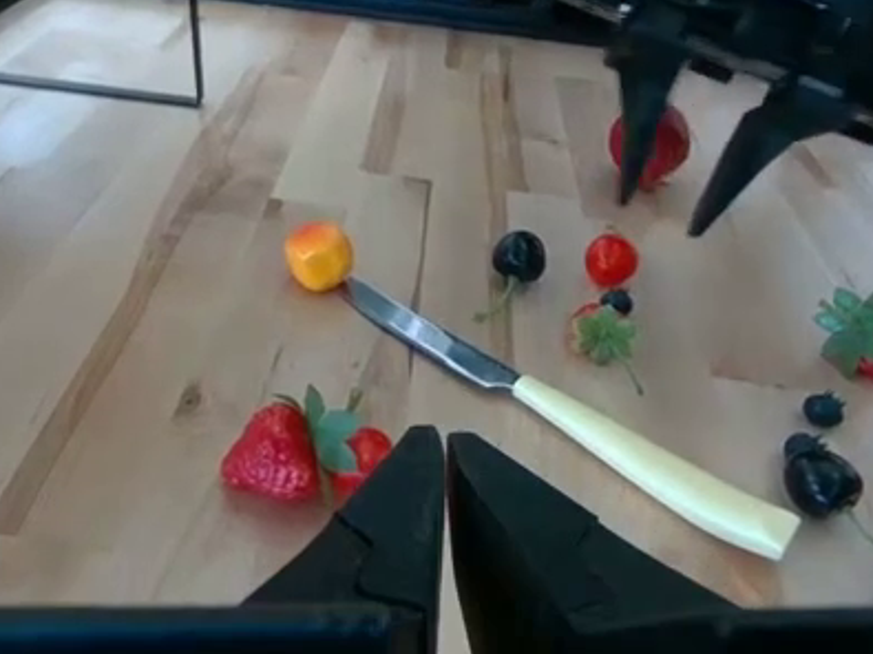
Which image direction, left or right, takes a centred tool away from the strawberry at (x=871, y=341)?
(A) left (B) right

(A) left

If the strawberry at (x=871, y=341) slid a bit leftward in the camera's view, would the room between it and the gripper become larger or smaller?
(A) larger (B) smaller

(B) smaller

